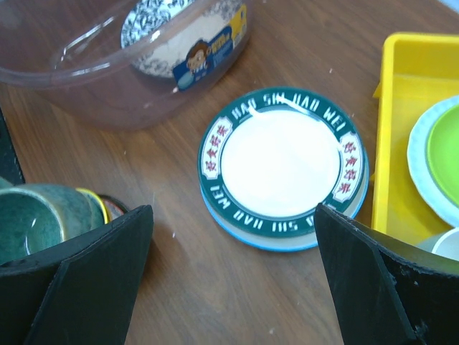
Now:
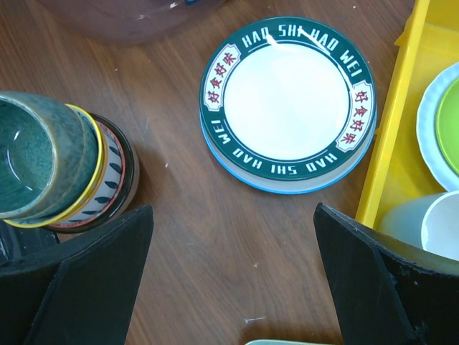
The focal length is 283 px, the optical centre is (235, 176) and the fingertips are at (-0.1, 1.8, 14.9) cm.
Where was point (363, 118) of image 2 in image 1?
[354, 167]
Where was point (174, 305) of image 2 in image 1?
out of view
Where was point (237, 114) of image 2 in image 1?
[235, 179]
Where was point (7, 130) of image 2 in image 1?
[26, 218]
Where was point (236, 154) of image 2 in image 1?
[236, 217]
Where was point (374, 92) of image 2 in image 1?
[360, 141]
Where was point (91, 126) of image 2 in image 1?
[99, 206]
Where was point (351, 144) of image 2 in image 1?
[347, 194]
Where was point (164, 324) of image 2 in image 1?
out of view
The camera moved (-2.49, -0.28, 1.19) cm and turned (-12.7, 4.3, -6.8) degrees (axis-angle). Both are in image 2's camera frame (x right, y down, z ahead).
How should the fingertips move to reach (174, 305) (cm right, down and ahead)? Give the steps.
Same point in image 1: out of view, so can't triangulate
Depth ≈ 33.3 cm
Right of the camera = (x − centre x) × depth / focal length = (174 − 235) × 33.3 / 283 = -7.2 cm
Down from the camera = (y − centre y) × depth / focal length = (305 − 176) × 33.3 / 283 = 15.2 cm
From the fingertips = (right, down, depth) − fingertips = (-7.2, 15.2, 33.3) − (-0.1, 1.8, 14.9) = (-7.1, 13.4, 18.4) cm
Would the fingertips close on that exact spot? no
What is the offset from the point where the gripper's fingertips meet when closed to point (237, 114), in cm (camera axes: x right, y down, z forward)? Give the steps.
Same point in image 1: (235, 179)
Lens distortion: small
Without the rotation = (235, 179) rotated by (12.7, -4.3, 6.8) degrees = (217, 114)
Disparity in x = 217 − 237 = -20 px
Pixels from centre = 217 − 235 = -18 px
Depth = (focal length × move right − pixels from centre × move ahead) / disparity = (283 × (-2.49) − (-18) × 1.19) / (-20) = (-704.67 − (-21.42)) / (-20) = -683.25 / (-20) = 34.2 cm
Right of the camera = (x − centre x) × depth / focal length = (237 − 235) × 34.2 / 283 = 0.2 cm
Down from the camera = (y − centre y) × depth / focal length = (114 − 176) × 34.2 / 283 = -7.5 cm
From the fingertips = (right, down, depth) − fingertips = (0.2, -7.5, 34.2) − (-0.1, 1.8, 14.9) = (0.3, -9.3, 19.3) cm
Would the fingertips close on that exact spot? no
